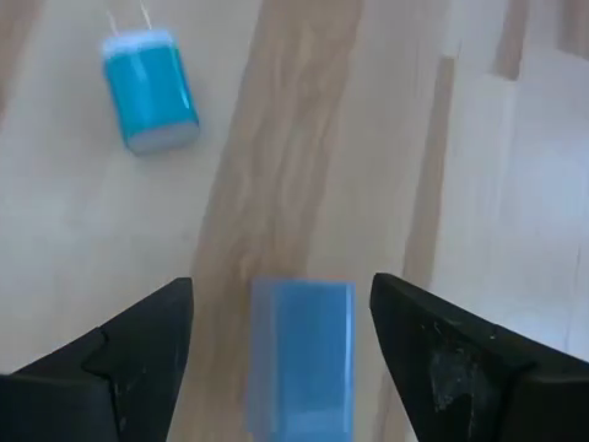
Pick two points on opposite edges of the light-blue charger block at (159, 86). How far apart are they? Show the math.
Actual span ≈ 2.6 cm
Edge pixels: (113, 100), (185, 79)
Span in the image = sqrt((185 - 113)^2 + (100 - 79)^2) = 75 px
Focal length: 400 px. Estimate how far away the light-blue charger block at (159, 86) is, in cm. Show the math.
Depth = focal length * actual span / span in the image = 400 * 2.6 / 75 = 13.9 cm
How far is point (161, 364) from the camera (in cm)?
7.8
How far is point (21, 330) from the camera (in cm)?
14.7
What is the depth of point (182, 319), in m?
0.092
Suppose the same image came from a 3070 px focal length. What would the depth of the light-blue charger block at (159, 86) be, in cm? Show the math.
Depth = focal length * actual span / span in the image = 3070 * 2.6 / 75 = 106.4 cm
